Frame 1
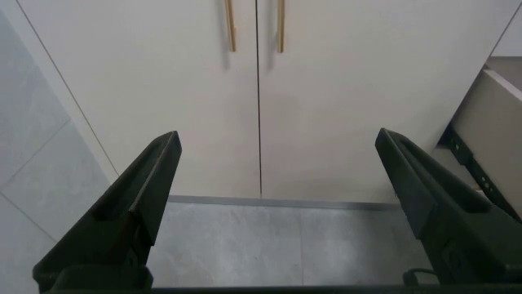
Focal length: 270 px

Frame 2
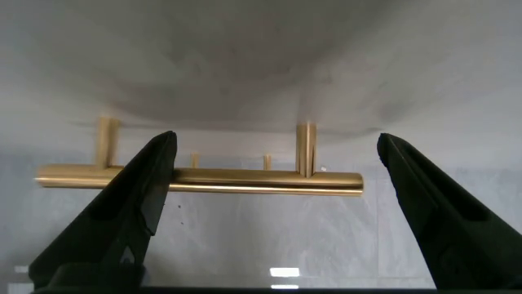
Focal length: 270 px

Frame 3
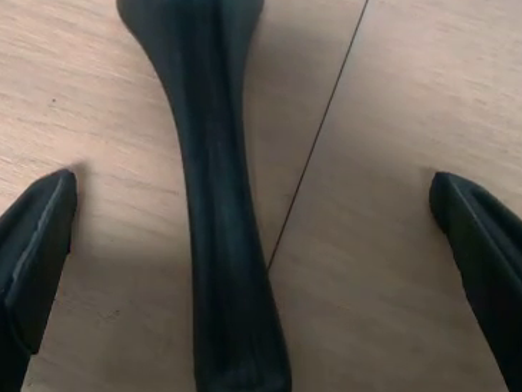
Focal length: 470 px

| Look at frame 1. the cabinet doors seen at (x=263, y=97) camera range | 52 cm. |
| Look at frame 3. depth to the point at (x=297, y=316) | 13 cm. |
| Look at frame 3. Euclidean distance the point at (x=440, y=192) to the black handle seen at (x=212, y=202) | 6 cm. |
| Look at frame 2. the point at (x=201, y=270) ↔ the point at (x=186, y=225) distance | 9 cm. |
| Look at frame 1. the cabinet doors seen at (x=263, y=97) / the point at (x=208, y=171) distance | 26 cm. |
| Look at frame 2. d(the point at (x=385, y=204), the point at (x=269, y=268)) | 27 cm. |
